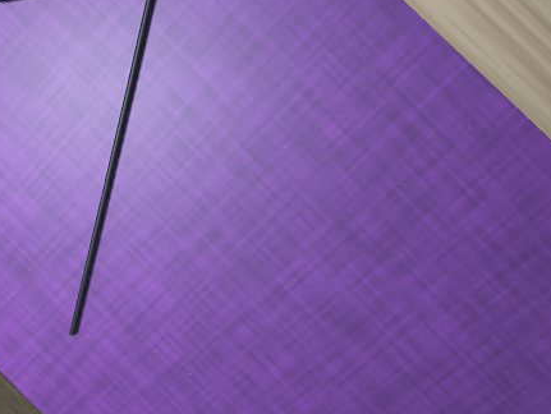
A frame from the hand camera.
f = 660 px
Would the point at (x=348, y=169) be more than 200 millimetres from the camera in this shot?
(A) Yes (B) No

(A)

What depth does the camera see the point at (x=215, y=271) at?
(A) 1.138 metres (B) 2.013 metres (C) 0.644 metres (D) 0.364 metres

(D)

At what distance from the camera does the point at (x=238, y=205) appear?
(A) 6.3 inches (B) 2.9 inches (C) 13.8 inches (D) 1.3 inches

(C)

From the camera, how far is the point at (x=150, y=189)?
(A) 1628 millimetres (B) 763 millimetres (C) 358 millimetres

(C)

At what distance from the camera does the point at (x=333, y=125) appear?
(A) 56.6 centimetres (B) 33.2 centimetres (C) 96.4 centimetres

(B)

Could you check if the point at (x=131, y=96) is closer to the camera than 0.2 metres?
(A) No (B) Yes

(A)

